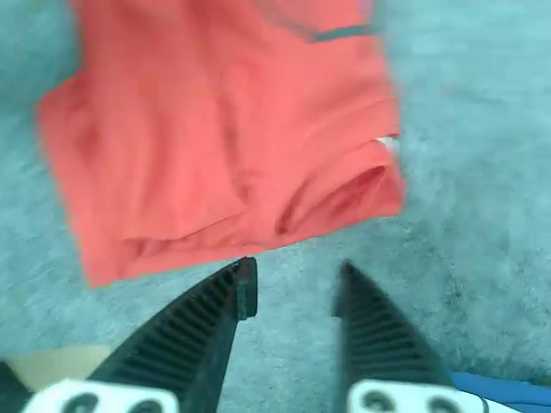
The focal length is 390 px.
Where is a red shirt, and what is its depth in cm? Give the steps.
Pixel: (216, 138)
Edge pixels: (46, 151), (390, 81)
Size in the image = √((390 - 46)² + (151 - 81)²) = 351 px
Real size ≈ 18.6 cm
Distance from the camera = focal length · real size / size in the image = 390 · 18.6 / 351 = 20.7 cm
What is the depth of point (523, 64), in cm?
21.8
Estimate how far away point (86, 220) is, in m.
0.21
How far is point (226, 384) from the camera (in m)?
0.25
